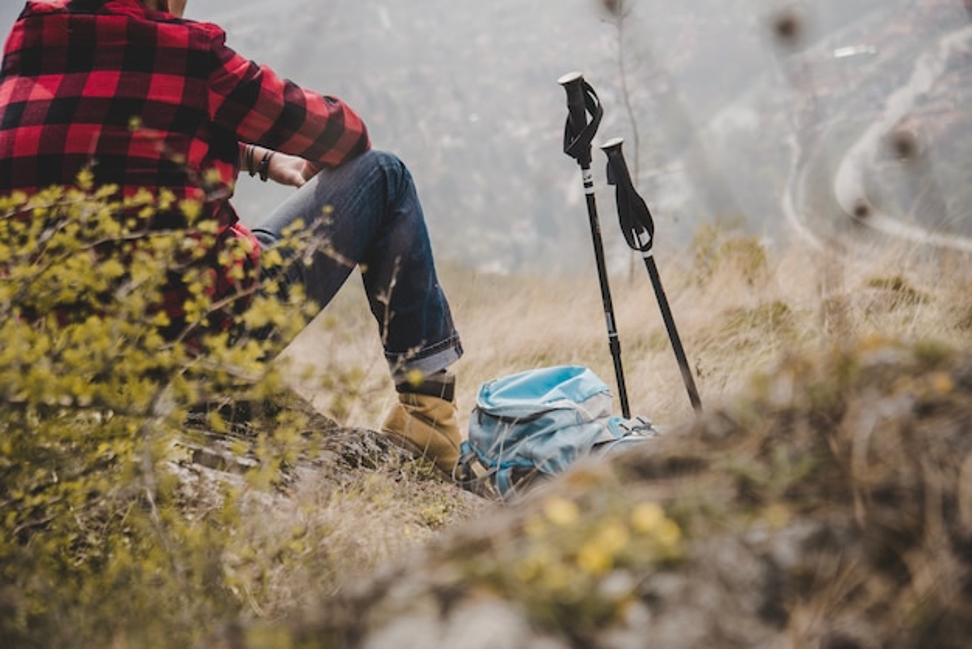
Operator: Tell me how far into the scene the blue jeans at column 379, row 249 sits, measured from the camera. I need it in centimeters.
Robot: 212.9 centimeters
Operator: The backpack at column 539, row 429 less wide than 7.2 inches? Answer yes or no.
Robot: no
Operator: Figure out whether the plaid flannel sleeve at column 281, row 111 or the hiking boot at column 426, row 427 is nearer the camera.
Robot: the plaid flannel sleeve
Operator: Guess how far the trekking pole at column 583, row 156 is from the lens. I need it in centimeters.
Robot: 237.8 centimeters
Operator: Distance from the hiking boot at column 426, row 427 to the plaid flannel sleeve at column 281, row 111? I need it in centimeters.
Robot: 77.7 centimeters
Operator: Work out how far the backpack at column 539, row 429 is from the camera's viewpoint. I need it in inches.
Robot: 85.4 inches
